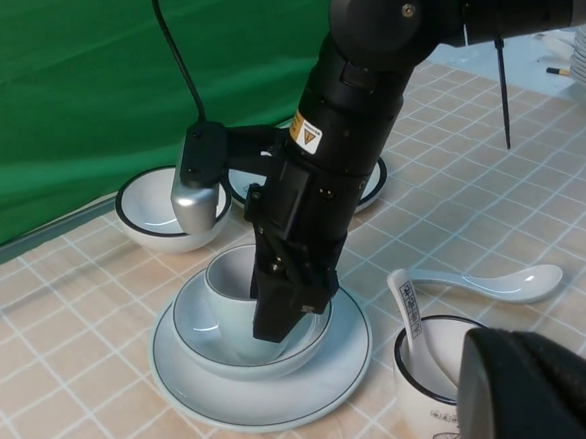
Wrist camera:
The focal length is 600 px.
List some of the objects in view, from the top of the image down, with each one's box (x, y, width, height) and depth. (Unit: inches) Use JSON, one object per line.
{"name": "white bowl with black rim", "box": [222, 157, 166, 56], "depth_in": 27.6}
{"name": "white bowl", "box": [115, 166, 116, 88], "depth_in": 24.1}
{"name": "white spoon", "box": [406, 264, 157, 40], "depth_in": 22.1}
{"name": "white spoon", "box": [386, 269, 36, 88], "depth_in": 15.7}
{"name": "white bowl", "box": [172, 270, 161, 112], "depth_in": 18.9}
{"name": "white plate", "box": [149, 290, 223, 144], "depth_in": 17.8}

